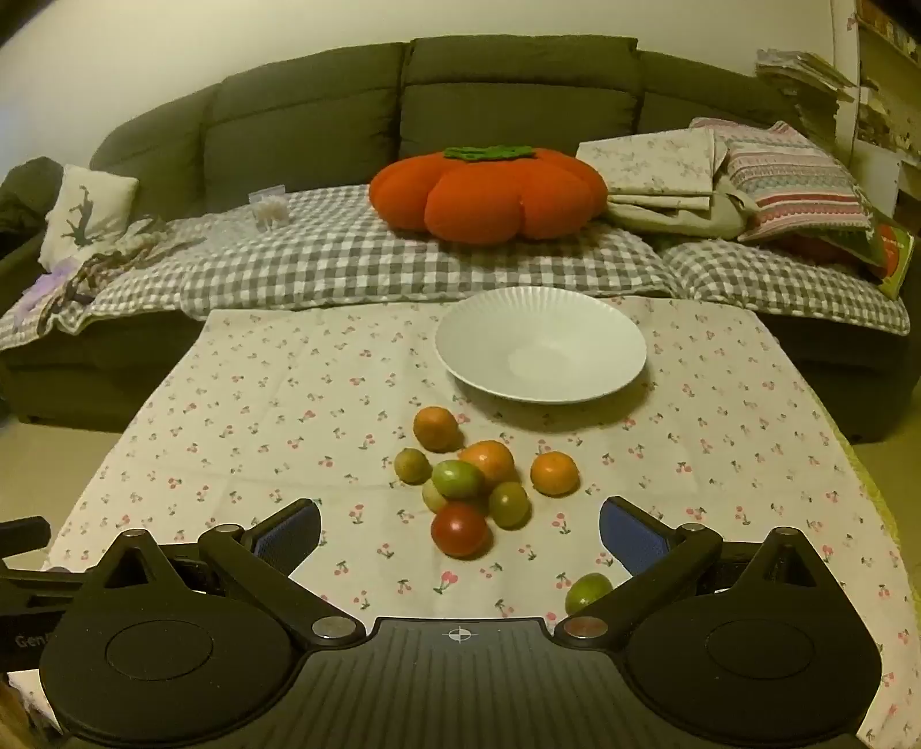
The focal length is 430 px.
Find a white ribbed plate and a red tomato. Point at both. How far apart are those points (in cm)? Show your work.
White ribbed plate: at (532, 344), depth: about 46.5 cm
Red tomato: at (459, 529), depth: about 27.2 cm
Offset in the image plane: about 16.4 cm
Depth offset = 46.5 - 27.2 = 19.3 cm
Straight-line distance = sqrt(offset in the image plane^2 + depth offset^2) = sqrt(16.4^2 + 19.3^2) = 25.3 cm
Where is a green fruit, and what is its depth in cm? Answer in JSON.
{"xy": [593, 586], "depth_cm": 23.4}
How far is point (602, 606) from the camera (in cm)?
6.2
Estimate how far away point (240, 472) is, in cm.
34.5
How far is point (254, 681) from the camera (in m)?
0.042
